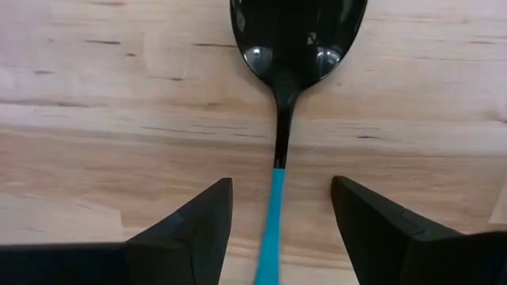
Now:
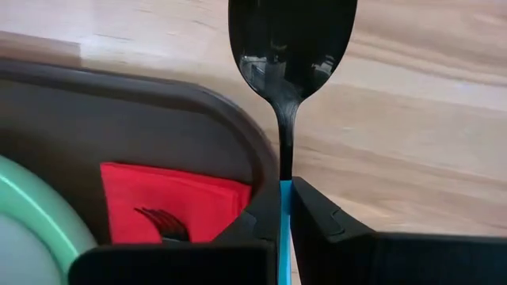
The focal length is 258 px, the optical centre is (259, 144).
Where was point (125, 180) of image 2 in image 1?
out of view
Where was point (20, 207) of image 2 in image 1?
out of view
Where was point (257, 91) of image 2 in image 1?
moved
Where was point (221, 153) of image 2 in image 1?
out of view
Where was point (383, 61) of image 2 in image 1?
[239, 257]
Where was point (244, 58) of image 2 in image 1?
moved
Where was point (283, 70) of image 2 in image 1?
moved
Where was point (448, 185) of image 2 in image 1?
out of view
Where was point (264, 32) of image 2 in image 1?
moved
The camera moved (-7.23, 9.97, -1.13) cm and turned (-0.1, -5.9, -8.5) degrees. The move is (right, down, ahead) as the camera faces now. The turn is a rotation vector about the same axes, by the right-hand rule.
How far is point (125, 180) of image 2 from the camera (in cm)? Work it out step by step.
Same point in image 1: out of view, so can't triangulate
Depth by eye ≈ 19.1 cm
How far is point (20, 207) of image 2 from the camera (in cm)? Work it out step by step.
Same point in image 1: out of view, so can't triangulate
Depth by eye ≈ 22.8 cm
